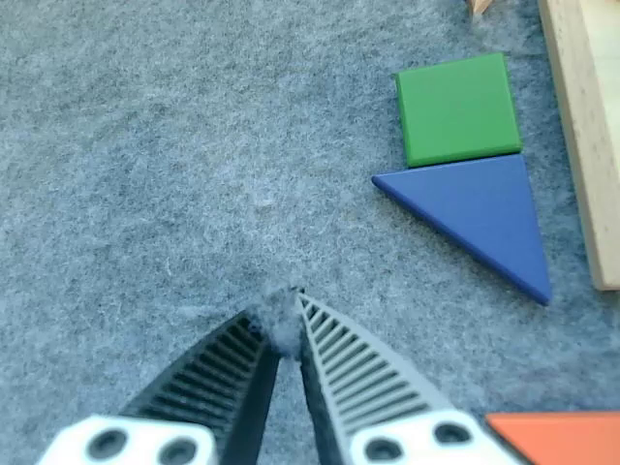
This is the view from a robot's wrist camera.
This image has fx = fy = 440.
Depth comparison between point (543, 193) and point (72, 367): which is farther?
point (72, 367)
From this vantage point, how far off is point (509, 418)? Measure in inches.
4.8 inches
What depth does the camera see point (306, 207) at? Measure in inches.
6.2 inches
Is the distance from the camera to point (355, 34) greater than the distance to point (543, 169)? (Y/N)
Y
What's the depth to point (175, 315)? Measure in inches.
6.3 inches
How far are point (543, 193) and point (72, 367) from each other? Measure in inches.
7.0 inches
